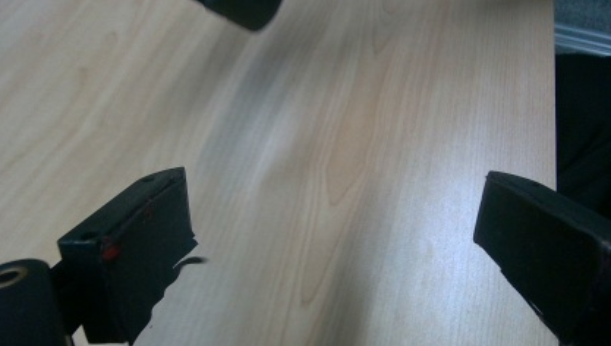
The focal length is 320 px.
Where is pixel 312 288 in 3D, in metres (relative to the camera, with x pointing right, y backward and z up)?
(0.004, -0.174, -0.063)

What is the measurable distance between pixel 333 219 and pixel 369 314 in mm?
55

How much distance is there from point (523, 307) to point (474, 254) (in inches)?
1.32

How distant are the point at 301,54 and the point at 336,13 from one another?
0.175 ft

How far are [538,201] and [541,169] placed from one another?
6.18 inches

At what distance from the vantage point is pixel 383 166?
0.204 metres

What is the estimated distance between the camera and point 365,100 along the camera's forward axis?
0.745ft

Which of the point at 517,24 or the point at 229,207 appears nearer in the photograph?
the point at 229,207

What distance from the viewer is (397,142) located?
0.693 feet

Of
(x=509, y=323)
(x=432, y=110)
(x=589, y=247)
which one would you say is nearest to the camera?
(x=589, y=247)

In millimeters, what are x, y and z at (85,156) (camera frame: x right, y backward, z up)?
(-153, -219, 12)

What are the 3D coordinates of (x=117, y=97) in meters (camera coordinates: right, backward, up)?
(-0.143, -0.240, 0.058)

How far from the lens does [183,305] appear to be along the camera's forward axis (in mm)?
173

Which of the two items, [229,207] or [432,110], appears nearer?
[229,207]

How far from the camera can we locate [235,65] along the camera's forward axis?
0.814 ft

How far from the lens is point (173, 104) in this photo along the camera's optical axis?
0.768ft

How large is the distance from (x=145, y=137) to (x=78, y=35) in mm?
137

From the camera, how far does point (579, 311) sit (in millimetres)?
64

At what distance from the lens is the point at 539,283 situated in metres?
0.073

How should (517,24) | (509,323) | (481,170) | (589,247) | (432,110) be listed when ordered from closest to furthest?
(589,247) < (509,323) < (481,170) < (432,110) < (517,24)

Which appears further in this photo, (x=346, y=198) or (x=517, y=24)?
(x=517, y=24)

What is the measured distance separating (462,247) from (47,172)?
0.890ft

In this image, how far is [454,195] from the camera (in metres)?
0.193
